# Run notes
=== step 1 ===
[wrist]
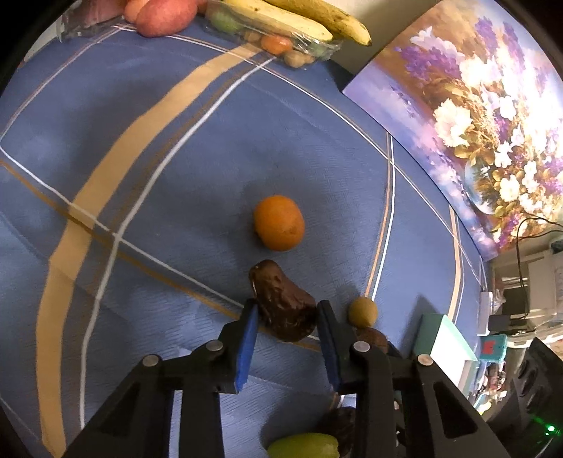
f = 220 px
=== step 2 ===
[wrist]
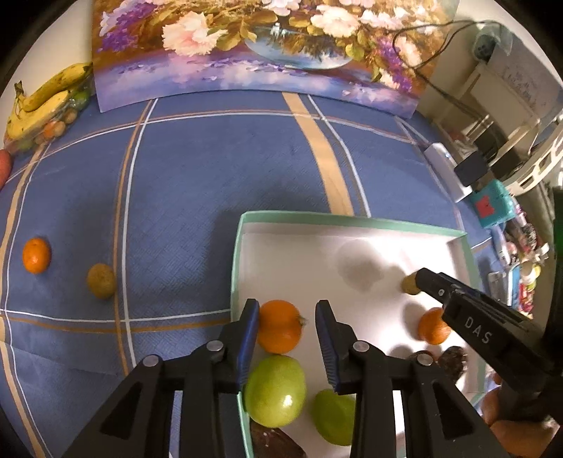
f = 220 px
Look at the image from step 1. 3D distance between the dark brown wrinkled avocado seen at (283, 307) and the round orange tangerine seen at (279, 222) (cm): 4.7
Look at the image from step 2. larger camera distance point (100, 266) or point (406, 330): point (406, 330)
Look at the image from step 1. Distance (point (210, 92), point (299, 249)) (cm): 15.5
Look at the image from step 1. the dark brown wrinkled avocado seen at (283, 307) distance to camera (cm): 10.9
